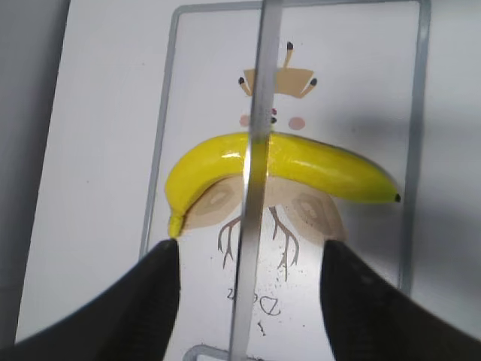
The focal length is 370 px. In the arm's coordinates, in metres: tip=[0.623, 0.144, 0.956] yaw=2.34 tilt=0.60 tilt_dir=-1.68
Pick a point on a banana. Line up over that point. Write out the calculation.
Banana: pixel (277, 162)
Spot straight below the gripper: (337, 232)
Error right in the image ≈ -0.037 m
Error up in the image ≈ 0.052 m
Image right, in the arm's axes = (cos(yaw), sin(yaw)) = (cos(2.34), sin(2.34)) = (-0.696, 0.718)
Image up, in the arm's axes = (-sin(yaw), cos(yaw)) = (-0.718, -0.696)
Move = error right × image right + error up × image up = -0.037 × (-0.696, 0.718) + 0.052 × (-0.718, -0.696) = (-0.012, -0.063) m
Goal = tip + move = (0.623, 0.144) + (-0.012, -0.063) = (0.611, 0.081) m
Distance to move = √((-0.012)² + (-0.063)²) = 0.064 m
Lined up to begin with (within 0.02 m)? 0.064 ≥ 0.02, so no
